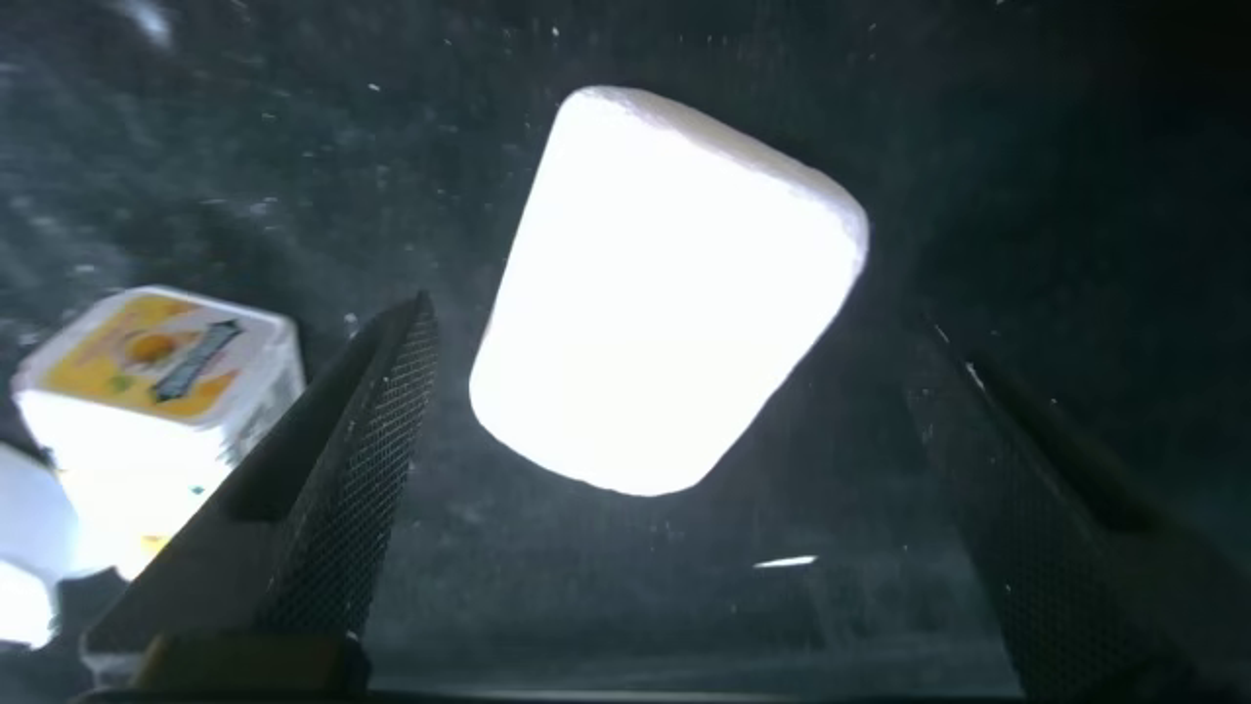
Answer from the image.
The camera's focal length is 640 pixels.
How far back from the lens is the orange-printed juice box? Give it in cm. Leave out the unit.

13.6

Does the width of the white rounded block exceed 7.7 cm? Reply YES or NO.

NO.

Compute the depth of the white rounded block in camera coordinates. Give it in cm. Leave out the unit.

11.9

